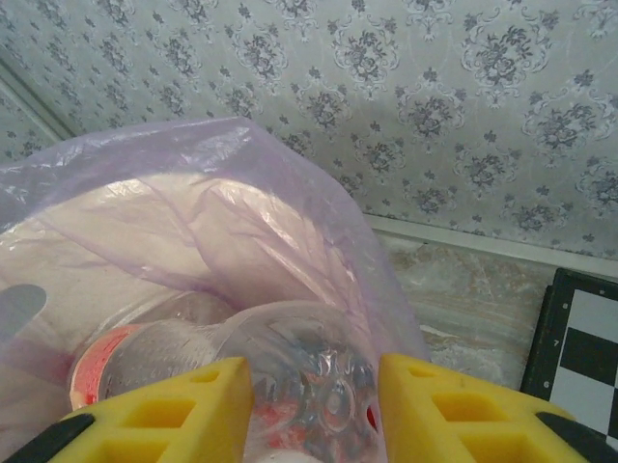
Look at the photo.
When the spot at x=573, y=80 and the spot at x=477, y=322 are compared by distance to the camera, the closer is the spot at x=573, y=80.
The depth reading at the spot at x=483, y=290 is 42 cm.
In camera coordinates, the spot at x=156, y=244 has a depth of 23 cm.
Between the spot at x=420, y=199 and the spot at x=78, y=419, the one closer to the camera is the spot at x=78, y=419.
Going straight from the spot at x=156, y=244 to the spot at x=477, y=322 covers 34 cm.
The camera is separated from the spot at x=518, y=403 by 7 cm.
